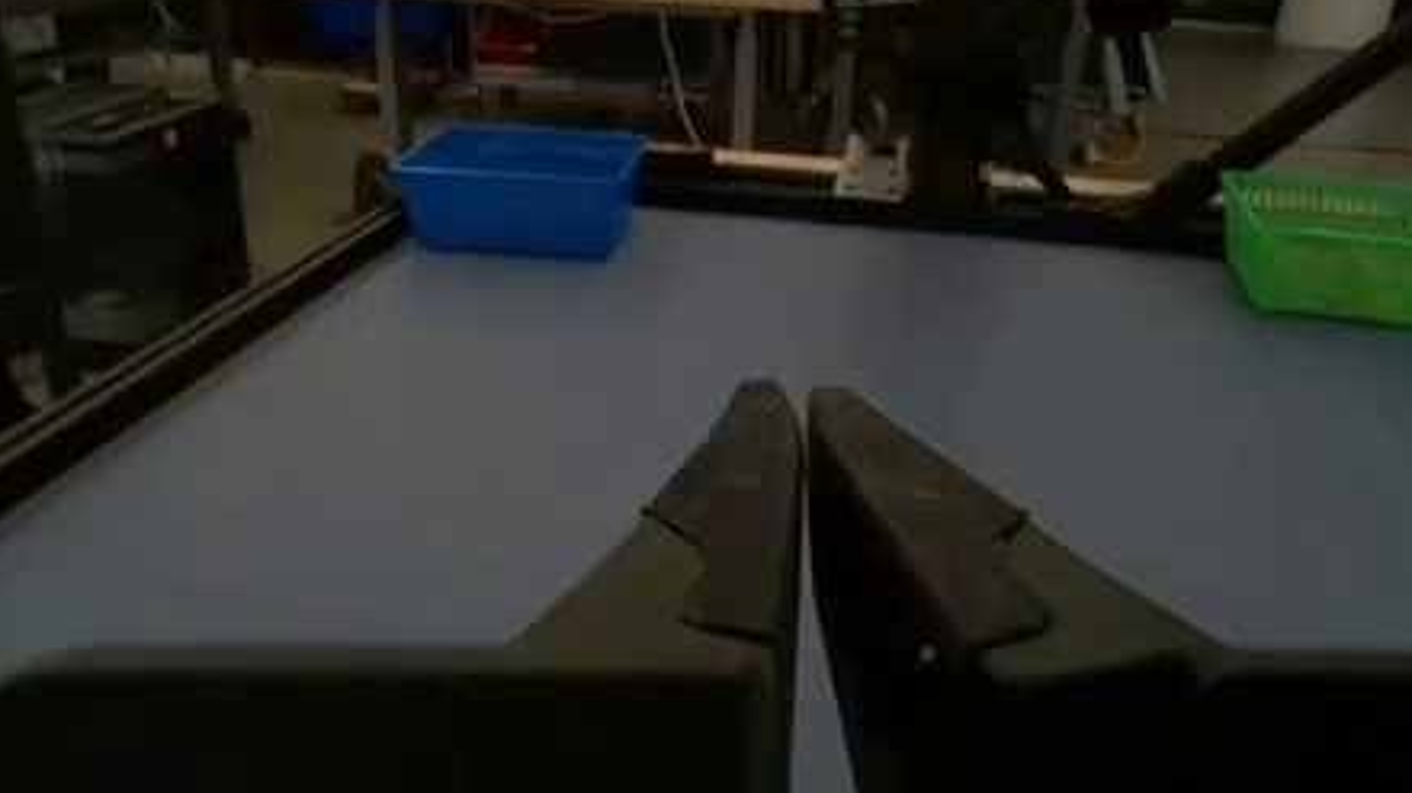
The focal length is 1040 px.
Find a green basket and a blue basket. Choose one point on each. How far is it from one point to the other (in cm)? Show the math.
Green basket: pixel (1375, 252), depth ≈ 58.6 cm
Blue basket: pixel (511, 187), depth ≈ 64.3 cm
Gap across the image ≈ 50.2 cm
Depth gap = 64.3 − 58.6 = 5.7 cm
Straight-line distance = √(gap across the image² + depth gap²) = √(50.2² + 5.7²) = 50.5 cm
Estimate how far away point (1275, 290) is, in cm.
61.1
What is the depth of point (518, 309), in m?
0.593
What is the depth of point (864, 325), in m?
0.583
